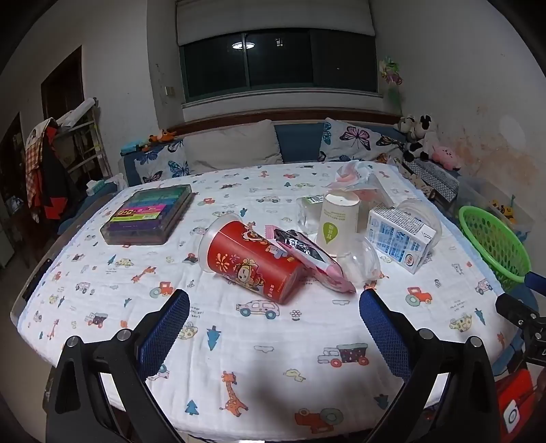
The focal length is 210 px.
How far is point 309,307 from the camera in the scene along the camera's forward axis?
0.807 ft

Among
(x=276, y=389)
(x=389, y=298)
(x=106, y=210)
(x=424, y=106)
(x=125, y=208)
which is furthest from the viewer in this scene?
(x=424, y=106)

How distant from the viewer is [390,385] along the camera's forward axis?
147 millimetres

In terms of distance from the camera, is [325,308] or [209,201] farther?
[209,201]

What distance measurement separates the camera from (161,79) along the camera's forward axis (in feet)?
4.097

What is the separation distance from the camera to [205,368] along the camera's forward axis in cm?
18.6

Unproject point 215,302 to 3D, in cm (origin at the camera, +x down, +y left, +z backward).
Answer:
(9.4, 7.5, -26.2)

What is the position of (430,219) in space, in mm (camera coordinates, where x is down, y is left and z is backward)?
(-18, -238, -251)

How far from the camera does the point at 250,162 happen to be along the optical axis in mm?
1213

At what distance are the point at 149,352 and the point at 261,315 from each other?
19.3cm

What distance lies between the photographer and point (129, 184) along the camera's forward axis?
1.375 metres

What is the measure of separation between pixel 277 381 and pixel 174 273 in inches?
8.94

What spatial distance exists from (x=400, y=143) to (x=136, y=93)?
203.9 centimetres

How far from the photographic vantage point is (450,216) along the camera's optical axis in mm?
842

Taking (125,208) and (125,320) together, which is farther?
(125,208)

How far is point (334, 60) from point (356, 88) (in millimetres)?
379

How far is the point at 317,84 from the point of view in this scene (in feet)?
5.657

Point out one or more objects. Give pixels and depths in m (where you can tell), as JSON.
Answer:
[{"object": "pink wrapper", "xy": [307, 262], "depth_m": 0.237}, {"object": "blue-white carton", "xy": [399, 235], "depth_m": 0.263}, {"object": "red cup", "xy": [253, 261], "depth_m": 0.236}, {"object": "cartoon-print tablecloth", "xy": [239, 341], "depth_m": 0.215}, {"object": "clear lid", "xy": [358, 262]}, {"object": "upside-down white paper cup", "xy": [338, 222], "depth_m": 0.281}]
